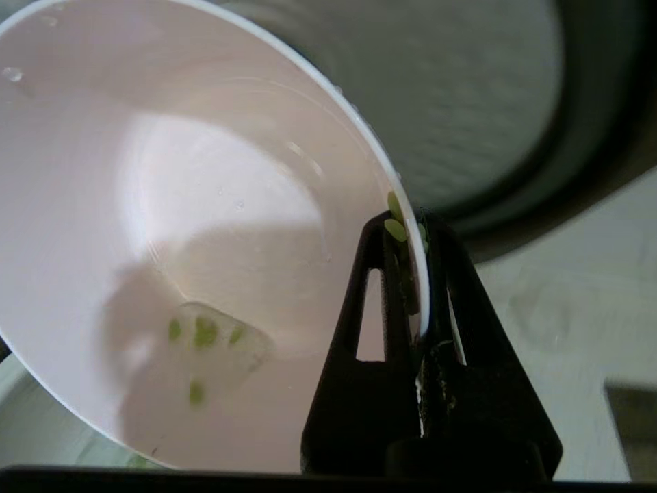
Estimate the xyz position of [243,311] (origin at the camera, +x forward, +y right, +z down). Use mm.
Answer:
(203, -38, 29)

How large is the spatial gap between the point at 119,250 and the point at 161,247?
1.6 cm

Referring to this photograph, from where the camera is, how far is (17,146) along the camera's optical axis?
15.8 centimetres

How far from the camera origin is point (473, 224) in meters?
0.345

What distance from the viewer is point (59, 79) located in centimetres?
14.6

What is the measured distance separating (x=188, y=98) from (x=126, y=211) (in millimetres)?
60

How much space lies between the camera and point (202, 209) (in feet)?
0.615

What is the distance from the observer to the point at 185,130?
0.173m

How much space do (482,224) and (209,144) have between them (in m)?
0.242

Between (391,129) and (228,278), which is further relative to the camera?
(391,129)

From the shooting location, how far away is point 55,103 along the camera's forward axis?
0.154m

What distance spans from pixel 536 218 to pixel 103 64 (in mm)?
309

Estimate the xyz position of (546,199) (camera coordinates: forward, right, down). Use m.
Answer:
(0.326, 0.167, -0.036)

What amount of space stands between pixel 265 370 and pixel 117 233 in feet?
0.281

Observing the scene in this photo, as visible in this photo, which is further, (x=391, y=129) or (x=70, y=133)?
(x=391, y=129)

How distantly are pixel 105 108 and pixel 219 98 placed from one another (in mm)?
41

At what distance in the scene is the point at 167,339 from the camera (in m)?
0.201

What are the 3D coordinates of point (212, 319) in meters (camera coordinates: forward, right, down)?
(0.205, -0.052, 0.033)

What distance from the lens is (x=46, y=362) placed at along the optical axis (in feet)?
0.574

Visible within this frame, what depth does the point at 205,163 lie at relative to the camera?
0.583 feet
